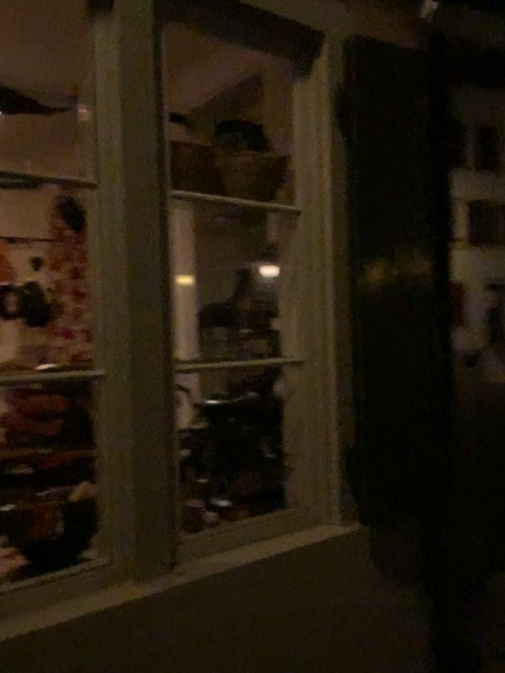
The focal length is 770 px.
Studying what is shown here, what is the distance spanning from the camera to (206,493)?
92.4 inches

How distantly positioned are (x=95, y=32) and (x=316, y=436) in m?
1.32

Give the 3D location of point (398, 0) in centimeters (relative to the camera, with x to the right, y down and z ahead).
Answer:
(51, -116, 267)

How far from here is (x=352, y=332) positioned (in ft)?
7.89

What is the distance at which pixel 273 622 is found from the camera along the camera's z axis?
2.17 meters

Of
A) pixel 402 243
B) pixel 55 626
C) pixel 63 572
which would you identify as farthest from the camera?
pixel 402 243

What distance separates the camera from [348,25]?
2.46 meters

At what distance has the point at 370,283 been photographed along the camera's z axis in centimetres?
242

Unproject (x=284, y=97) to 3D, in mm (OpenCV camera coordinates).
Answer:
(124, -917, 2964)

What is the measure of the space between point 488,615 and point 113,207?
191cm

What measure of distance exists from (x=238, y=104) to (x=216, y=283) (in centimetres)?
80

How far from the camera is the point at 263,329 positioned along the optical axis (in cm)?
263

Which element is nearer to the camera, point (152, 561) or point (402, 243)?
point (152, 561)

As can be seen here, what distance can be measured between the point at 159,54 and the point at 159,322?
699mm

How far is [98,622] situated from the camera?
5.86ft

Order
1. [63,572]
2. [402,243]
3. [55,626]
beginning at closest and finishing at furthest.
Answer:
1. [55,626]
2. [63,572]
3. [402,243]

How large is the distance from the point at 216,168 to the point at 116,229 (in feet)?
1.53

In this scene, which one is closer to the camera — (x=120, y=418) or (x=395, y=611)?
(x=120, y=418)

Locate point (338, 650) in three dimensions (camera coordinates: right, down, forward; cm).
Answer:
(27, 98, 236)

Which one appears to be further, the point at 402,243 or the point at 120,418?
the point at 402,243

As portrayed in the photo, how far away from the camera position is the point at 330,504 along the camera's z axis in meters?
2.42

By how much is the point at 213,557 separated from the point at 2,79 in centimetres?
222

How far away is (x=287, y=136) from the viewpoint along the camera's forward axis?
9.53ft
